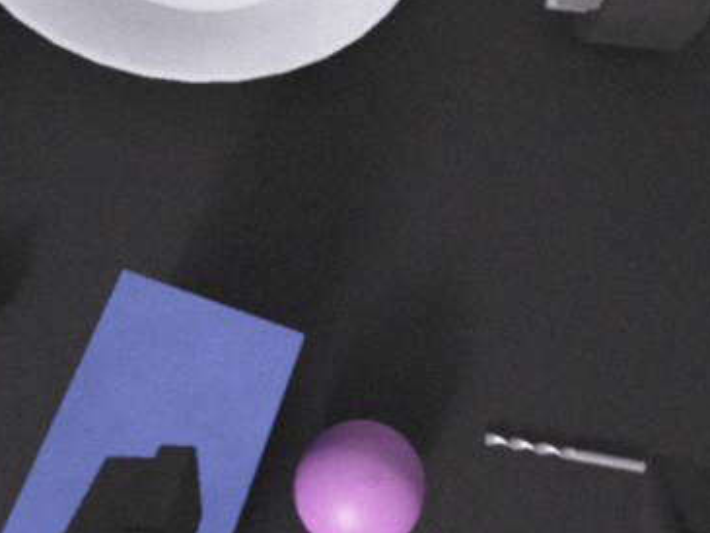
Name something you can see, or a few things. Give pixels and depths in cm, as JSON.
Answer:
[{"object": "block", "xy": [146, 401], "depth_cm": 19.8}, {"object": "ball", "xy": [358, 487], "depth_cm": 21.9}]

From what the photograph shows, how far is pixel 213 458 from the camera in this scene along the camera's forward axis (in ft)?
0.643

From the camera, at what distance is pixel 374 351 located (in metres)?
0.272

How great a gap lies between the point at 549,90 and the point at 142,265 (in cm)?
17.3

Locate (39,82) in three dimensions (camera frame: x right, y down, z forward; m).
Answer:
(-0.112, -0.066, 0.282)

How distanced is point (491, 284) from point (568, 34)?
0.385ft

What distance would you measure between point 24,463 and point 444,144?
183 millimetres

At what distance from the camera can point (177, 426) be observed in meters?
0.197

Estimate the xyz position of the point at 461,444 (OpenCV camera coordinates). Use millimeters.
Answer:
(37, 61, 267)

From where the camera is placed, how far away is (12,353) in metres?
0.254

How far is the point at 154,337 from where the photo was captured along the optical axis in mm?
202

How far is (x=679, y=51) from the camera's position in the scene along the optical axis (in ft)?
1.082

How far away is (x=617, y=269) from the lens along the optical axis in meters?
0.295

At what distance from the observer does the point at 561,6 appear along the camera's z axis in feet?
1.015
